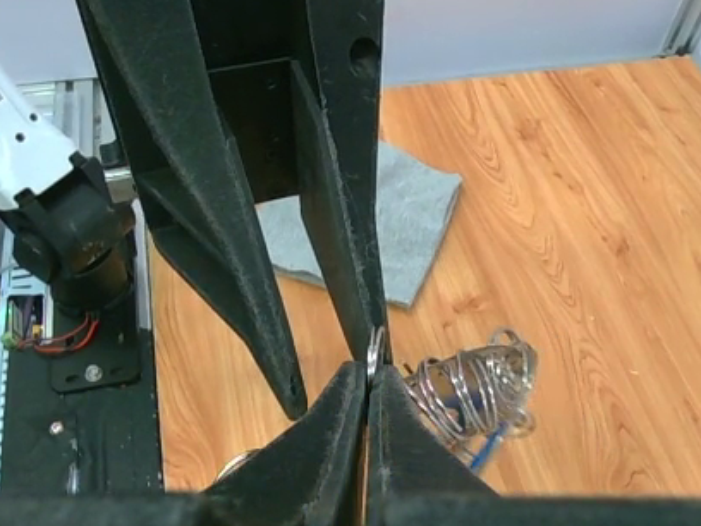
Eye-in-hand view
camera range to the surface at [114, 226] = 523 mm
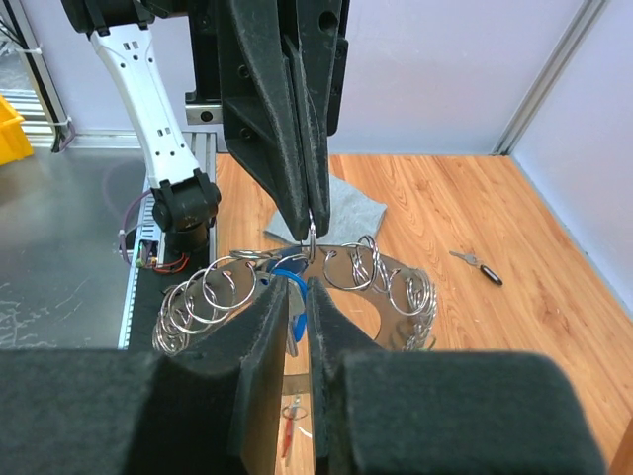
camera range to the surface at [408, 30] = 734 mm
